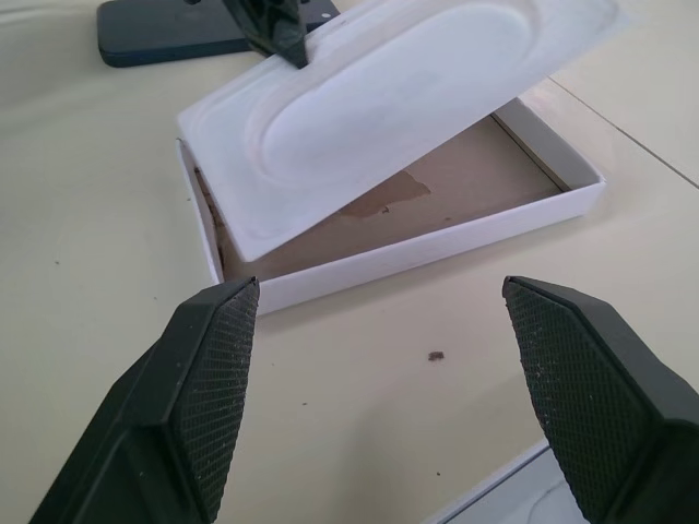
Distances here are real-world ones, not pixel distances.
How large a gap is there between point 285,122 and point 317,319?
84 millimetres

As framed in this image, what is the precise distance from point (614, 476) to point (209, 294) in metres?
0.074

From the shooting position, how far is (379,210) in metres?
0.213

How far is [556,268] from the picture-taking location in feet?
0.639

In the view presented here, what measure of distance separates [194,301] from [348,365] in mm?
96

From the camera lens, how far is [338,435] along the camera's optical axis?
0.147 metres

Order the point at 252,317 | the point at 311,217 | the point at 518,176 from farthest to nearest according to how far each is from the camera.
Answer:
the point at 518,176 → the point at 311,217 → the point at 252,317

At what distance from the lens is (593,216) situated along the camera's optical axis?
0.215 m

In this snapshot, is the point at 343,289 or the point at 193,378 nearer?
the point at 193,378

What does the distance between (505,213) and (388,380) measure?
0.093 metres

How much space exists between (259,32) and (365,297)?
0.133 metres

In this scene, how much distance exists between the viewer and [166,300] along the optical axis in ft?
0.580

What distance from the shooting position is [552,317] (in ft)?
0.267

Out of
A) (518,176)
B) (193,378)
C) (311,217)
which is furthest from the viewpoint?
(518,176)

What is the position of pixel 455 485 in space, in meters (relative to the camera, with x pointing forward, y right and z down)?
(0.138, 0.036, 0.072)

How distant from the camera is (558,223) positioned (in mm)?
212

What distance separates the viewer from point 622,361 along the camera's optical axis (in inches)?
2.49

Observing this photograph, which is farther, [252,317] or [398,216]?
[398,216]

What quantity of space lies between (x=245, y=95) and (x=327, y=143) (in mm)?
47

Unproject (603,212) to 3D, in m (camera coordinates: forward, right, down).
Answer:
(0.218, 0.133, -0.025)

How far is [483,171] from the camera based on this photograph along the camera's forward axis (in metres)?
0.234

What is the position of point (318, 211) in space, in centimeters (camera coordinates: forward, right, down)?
(16.8, -1.0, -2.0)
